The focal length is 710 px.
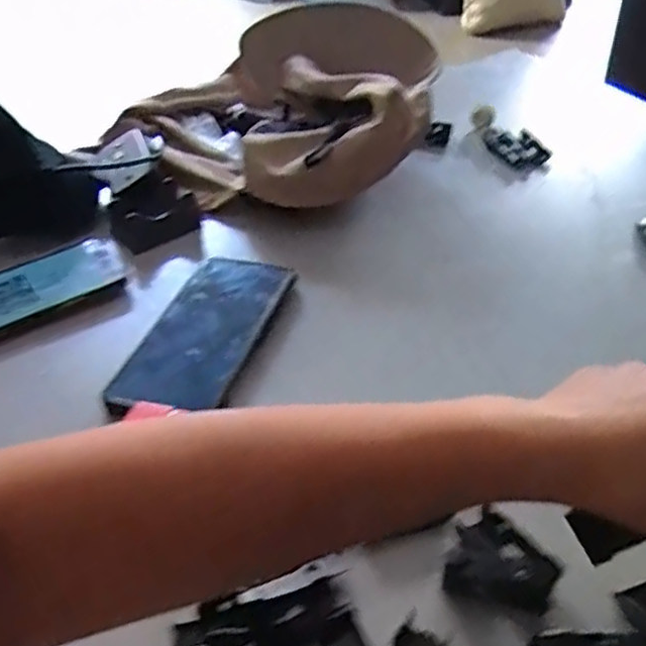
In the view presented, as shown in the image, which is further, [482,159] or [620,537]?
[482,159]

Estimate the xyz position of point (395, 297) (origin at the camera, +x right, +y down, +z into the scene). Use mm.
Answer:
(59, -21, 582)

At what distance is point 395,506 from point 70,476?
0.112m

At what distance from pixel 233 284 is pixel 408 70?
294mm

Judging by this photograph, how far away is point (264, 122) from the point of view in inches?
28.29

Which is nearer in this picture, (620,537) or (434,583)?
(620,537)

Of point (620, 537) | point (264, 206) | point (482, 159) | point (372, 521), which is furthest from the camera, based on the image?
point (482, 159)

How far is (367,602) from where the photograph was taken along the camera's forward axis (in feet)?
1.144

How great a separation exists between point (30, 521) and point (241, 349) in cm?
28.6

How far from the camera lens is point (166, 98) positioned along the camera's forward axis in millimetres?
795

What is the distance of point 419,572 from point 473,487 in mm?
127

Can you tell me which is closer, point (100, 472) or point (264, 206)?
point (100, 472)

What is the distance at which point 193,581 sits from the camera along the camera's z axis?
0.800 ft

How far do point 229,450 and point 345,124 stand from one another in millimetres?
439

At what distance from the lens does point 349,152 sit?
59.1 cm

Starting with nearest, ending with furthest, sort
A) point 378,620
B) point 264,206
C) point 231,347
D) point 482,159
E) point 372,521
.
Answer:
point 372,521, point 378,620, point 231,347, point 264,206, point 482,159

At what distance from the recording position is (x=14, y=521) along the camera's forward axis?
0.684 ft

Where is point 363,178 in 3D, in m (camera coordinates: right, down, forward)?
(0.035, -0.125, 0.609)

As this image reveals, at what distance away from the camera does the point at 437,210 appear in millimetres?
628

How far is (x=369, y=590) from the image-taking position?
0.355 metres

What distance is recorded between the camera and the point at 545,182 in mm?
690

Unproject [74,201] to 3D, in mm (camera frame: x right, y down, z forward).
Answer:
(-226, -110, 635)

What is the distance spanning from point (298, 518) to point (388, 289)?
0.358 meters
